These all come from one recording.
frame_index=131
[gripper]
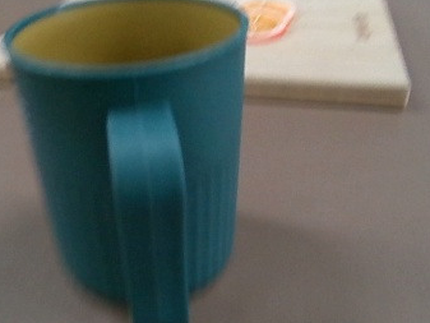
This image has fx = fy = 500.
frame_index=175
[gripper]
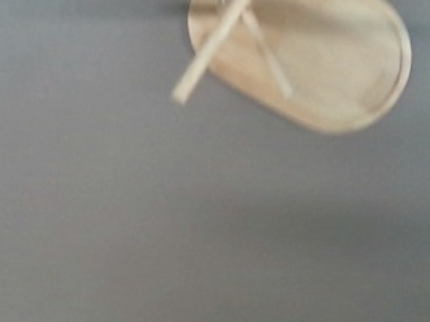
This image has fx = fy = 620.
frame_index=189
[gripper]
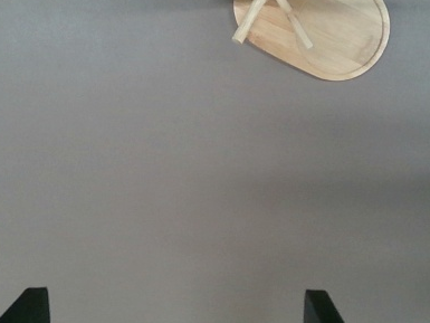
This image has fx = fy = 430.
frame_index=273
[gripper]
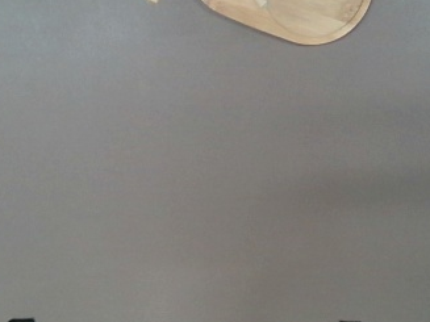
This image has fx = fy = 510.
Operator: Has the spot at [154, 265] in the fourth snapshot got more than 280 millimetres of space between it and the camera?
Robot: yes
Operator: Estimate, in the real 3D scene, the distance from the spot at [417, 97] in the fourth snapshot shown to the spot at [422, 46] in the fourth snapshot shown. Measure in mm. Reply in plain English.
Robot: About 61 millimetres, straight-line.
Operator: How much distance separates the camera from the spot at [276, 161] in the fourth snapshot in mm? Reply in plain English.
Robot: About 637 millimetres.
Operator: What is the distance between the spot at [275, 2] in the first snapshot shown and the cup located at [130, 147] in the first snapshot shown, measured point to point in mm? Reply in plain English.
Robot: approx 371 millimetres
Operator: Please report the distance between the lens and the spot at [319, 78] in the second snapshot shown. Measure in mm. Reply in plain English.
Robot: Around 613 millimetres.
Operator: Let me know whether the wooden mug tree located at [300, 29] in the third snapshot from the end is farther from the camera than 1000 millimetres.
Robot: no
